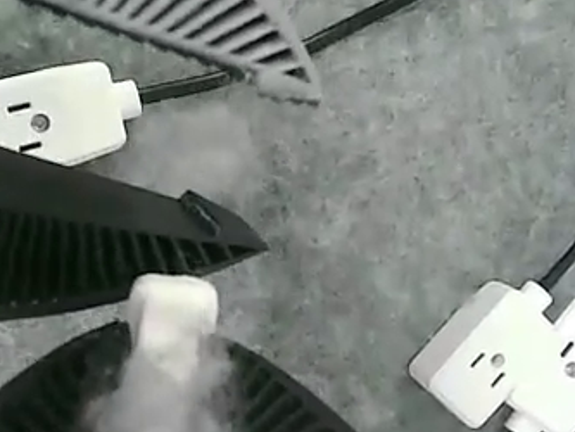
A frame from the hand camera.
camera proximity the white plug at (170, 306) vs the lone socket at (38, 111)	the white plug
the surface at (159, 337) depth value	11.7 cm
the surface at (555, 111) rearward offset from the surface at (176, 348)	18.2 cm
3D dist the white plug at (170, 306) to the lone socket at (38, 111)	12.9 cm
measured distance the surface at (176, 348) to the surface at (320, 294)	17.0 cm
